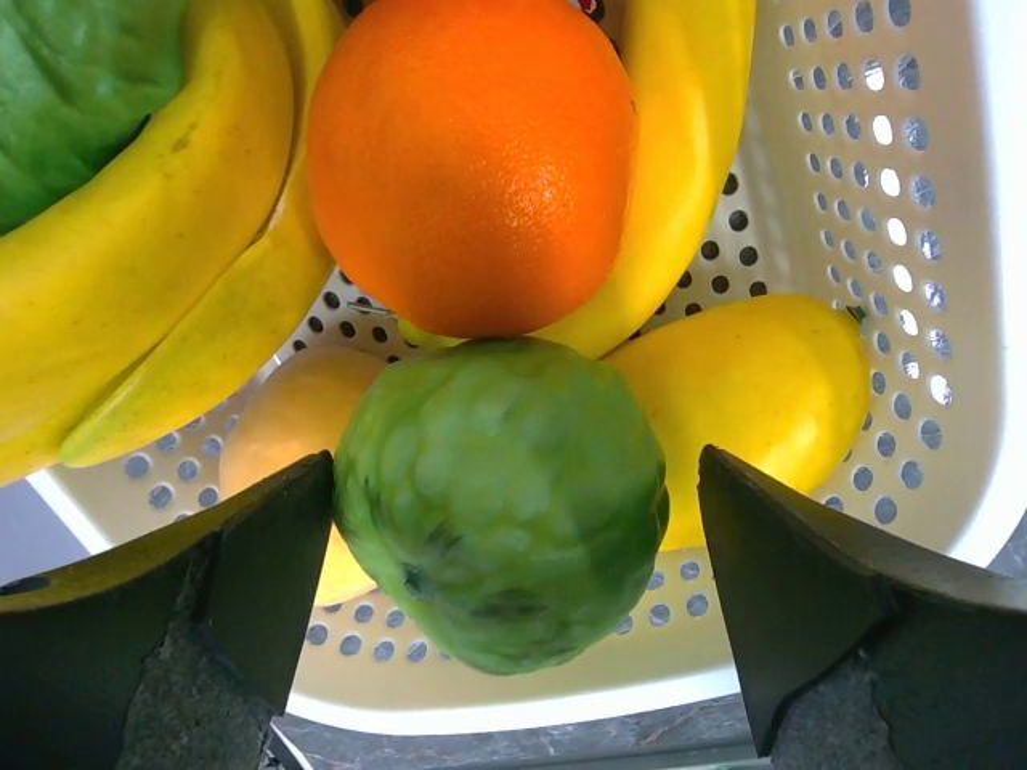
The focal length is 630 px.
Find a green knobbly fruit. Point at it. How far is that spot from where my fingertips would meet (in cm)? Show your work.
Where the fingertips would meet: at (515, 466), depth ≈ 14.9 cm
Green knobbly fruit: at (501, 493), depth ≈ 11.3 cm
Forward = object depth − fingertip depth = 11.3 − 14.9 = -3.6 cm
Right of the fingertips ≈ -0.2 cm
Down from the fingertips ≈ 0.0 cm
Total distance = √(forward² + right² + down²) = √((-3.6)² + (-0.2)² + 0.0²) = 3.6 cm
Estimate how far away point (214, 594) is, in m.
0.092
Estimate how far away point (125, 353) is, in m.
0.132
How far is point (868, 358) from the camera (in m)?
0.166
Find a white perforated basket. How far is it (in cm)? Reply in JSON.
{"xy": [875, 188], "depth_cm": 14.2}
